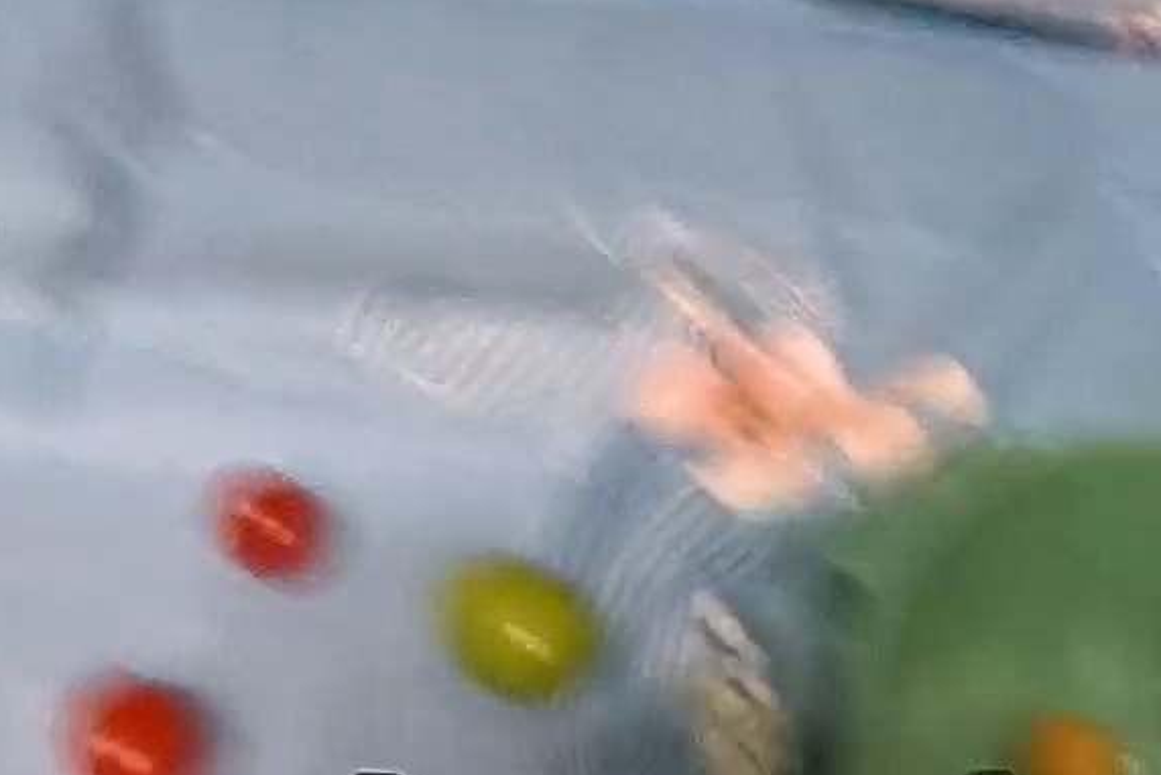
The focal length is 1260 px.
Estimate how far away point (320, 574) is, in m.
0.320
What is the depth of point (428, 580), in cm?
32.6
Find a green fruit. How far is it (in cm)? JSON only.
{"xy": [515, 625], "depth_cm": 29.2}
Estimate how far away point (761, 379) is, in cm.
37.5
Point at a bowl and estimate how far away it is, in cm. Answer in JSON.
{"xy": [1033, 550], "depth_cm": 31.2}
